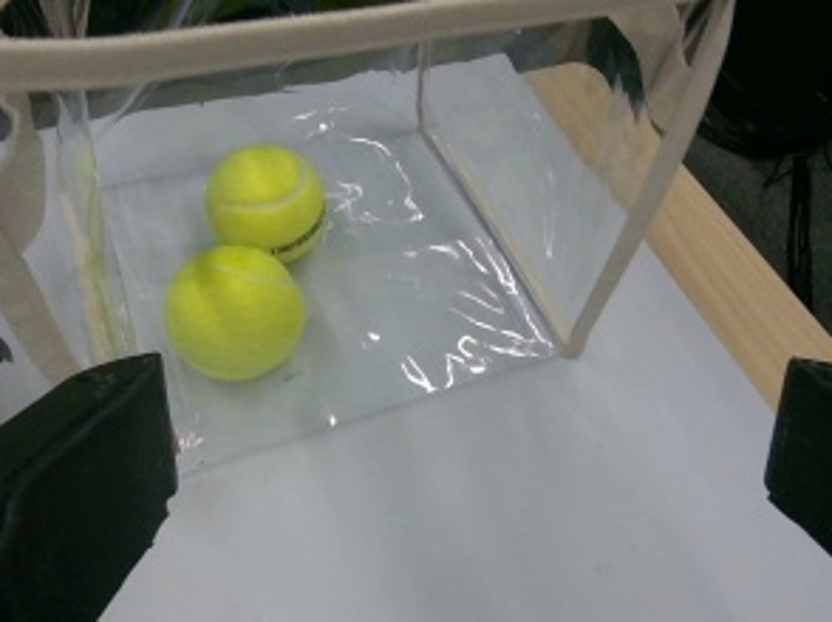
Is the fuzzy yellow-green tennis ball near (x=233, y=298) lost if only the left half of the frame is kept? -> no
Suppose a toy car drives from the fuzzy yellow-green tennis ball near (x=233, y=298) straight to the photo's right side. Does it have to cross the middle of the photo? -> yes
